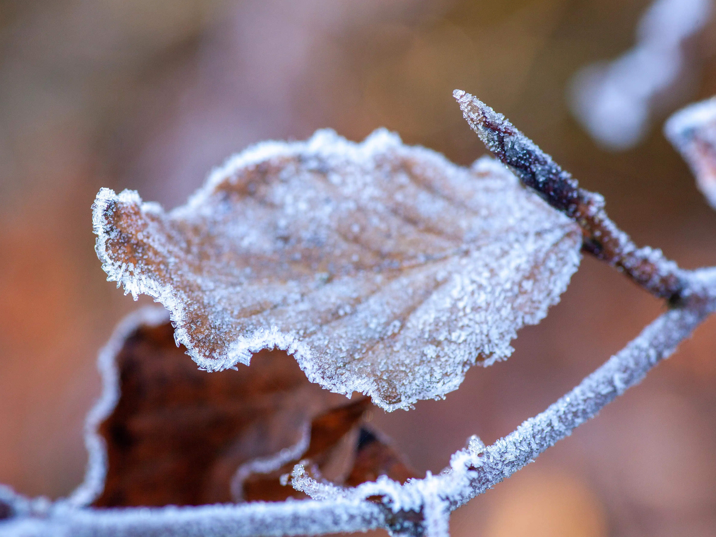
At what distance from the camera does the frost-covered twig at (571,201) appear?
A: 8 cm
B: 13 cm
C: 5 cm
A
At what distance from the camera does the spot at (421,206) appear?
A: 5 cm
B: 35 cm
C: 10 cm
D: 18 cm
C
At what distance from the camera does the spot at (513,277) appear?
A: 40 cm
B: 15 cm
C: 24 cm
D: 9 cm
D
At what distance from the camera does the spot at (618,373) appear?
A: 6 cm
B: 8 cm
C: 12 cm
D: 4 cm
B
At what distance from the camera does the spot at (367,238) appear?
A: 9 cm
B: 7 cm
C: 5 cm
A
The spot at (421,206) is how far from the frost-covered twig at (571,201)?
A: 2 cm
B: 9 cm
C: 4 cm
A
